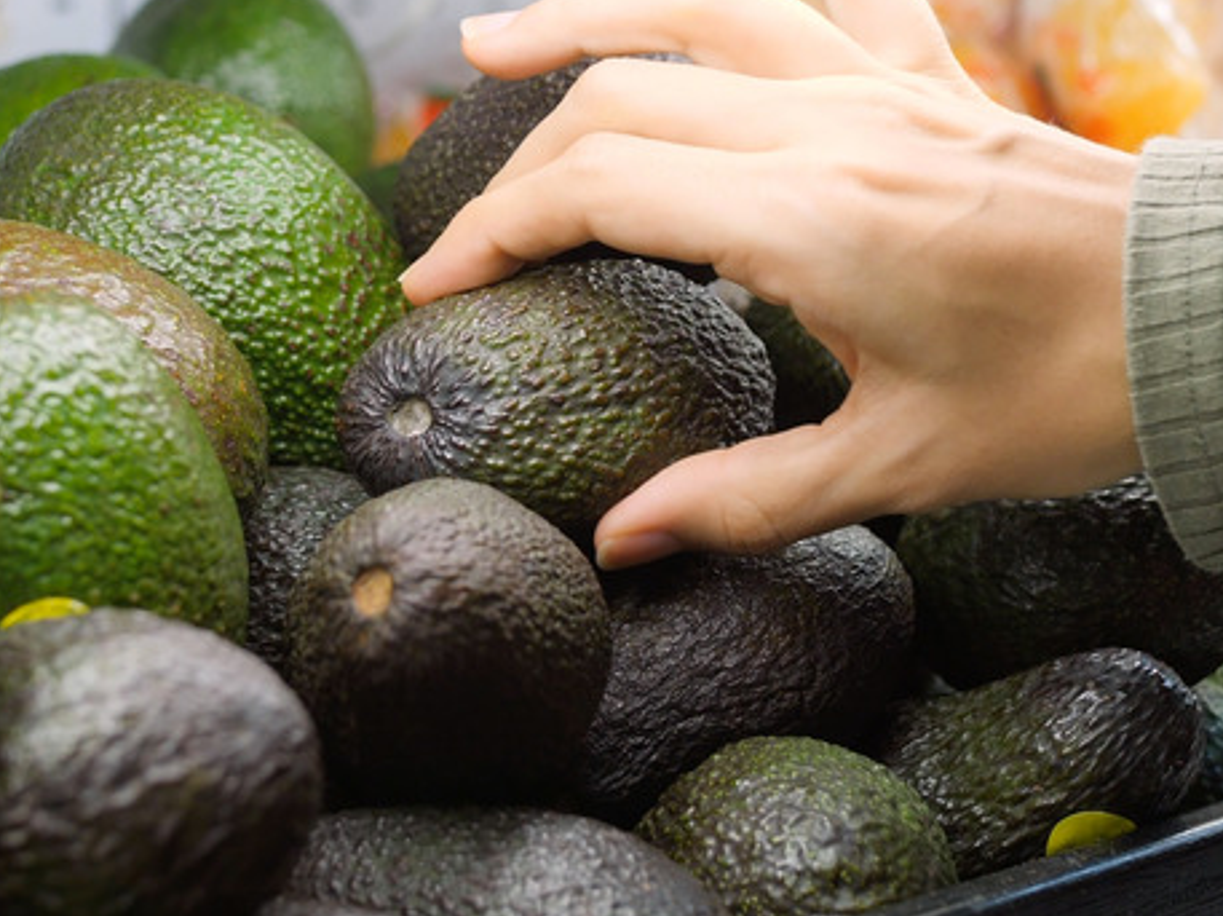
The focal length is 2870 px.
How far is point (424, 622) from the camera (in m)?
0.527
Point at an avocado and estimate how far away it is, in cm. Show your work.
Position in the image: (557, 387)
Opposite edges: (338, 419), (766, 360)
Span in pixels = √((766 - 338)² + (419 - 360)²) = 432 px
Physical span ≈ 9.1 cm
Depth = focal length · physical span / span in pixels = 2870 · 9.1 / 432 = 60.5 cm
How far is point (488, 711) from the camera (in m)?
0.536
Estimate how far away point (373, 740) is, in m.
0.538
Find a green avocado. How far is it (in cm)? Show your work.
Position in the image: (218, 229)
Opposite edges: (46, 105), (367, 341)
Span in pixels = √((367 - 46)² + (341 - 105)²) = 398 px
Physical span ≈ 8.9 cm
Depth = focal length · physical span / span in pixels = 2870 · 8.9 / 398 = 64.2 cm
